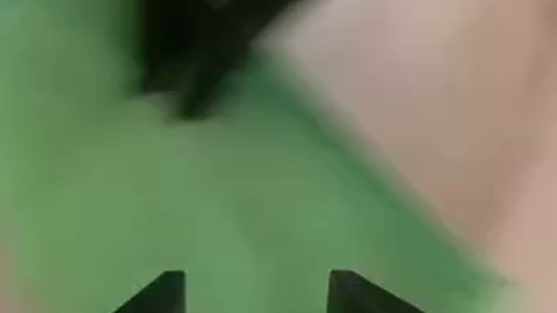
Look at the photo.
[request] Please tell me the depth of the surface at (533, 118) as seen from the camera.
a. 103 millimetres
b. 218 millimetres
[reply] b
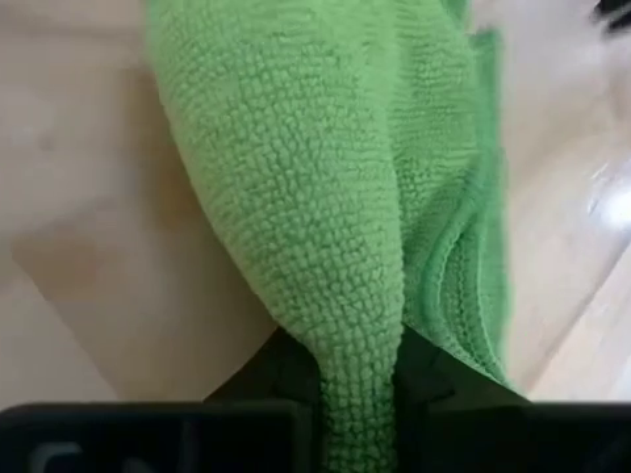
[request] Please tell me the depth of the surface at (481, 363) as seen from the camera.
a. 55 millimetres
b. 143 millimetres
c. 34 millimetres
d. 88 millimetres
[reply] b
